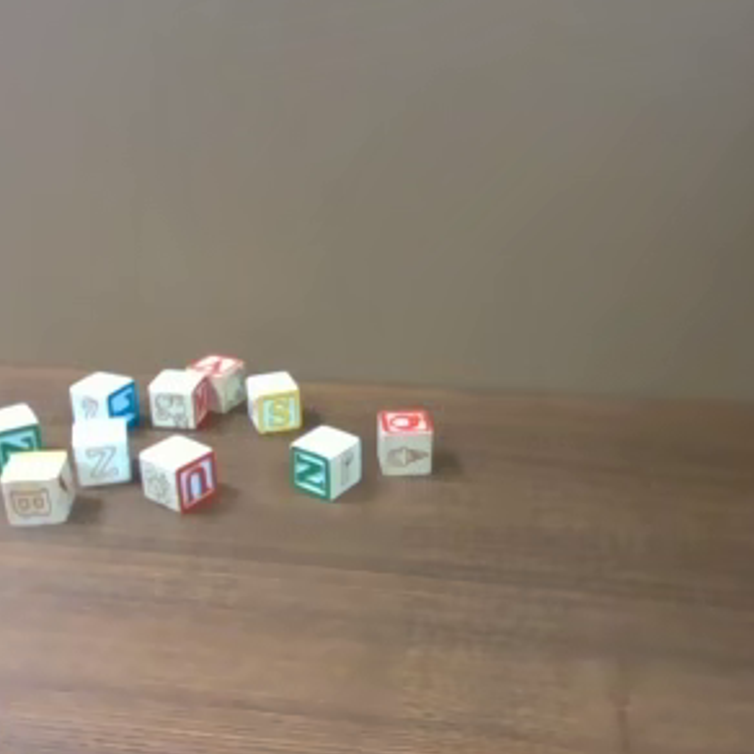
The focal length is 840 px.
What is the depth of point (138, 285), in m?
0.624
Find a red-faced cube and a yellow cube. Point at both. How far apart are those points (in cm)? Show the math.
Red-faced cube: at (404, 442), depth ≈ 50.6 cm
Yellow cube: at (40, 486), depth ≈ 45.0 cm
Gap in the image plane ≈ 19.8 cm
Depth gap = 50.6 - 45.0 = 5.6 cm
Total distance = sqrt(gap in the image plane^2 + depth gap^2) = sqrt(19.8^2 + 5.6^2) = 20.6 cm
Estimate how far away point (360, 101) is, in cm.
55.3
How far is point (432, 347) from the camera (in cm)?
62.6
